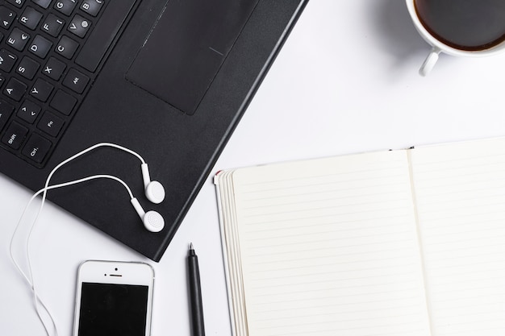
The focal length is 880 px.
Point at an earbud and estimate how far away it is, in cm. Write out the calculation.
Pixel: (152, 186)
Endpoints: (142, 163), (160, 202)
Size in the image = √((160 - 142)² + (202 - 163)²) = 43 px
Actual size ≈ 3.1 cm
Distance = focal length × actual size / size in the image = 880 × 3.1 / 43 = 63.4 cm
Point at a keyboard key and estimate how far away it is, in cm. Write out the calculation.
Pixel: (36, 147)
Endpoints: (28, 158), (44, 138)
Size in the image = √((44 - 28)² + (158 - 138)²) = 26 px
Actual size ≈ 1.9 cm
Distance = focal length × actual size / size in the image = 880 × 1.9 / 26 = 64.3 cm
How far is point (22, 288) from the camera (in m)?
0.684
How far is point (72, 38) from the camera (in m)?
0.640
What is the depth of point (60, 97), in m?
0.641
